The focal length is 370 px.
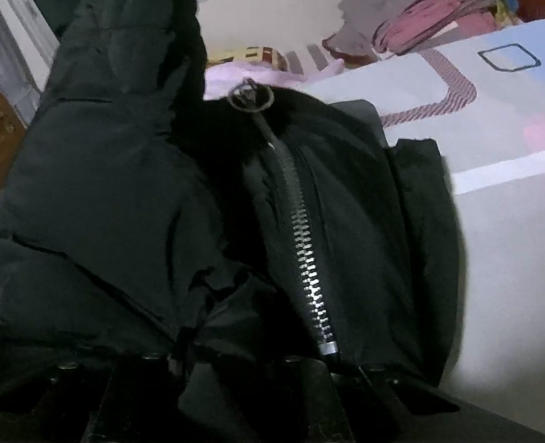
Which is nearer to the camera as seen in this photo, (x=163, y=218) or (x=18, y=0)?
(x=163, y=218)

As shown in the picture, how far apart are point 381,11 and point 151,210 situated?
125.7 cm

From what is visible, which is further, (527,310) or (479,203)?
(479,203)

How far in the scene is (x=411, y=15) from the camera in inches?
38.60

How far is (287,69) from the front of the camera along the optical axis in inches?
54.11

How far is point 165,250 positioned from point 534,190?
216 millimetres

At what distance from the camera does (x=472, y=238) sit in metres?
0.192

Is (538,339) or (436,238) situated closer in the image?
(538,339)

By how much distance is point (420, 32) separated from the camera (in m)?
0.970

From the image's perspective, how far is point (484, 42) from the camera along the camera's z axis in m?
0.373

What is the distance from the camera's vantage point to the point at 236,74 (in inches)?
29.59

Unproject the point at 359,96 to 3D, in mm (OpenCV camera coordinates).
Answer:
(91, -127, 371)

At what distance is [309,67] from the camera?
1.348 m

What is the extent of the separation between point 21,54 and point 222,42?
1058mm

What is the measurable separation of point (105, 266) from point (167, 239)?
0.029 meters

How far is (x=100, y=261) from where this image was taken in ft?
0.477

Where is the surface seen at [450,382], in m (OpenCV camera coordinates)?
(0.079, 0.066, 0.141)

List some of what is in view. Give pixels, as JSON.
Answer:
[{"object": "silver zipper", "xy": [303, 255]}, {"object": "jacket", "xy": [131, 183]}]
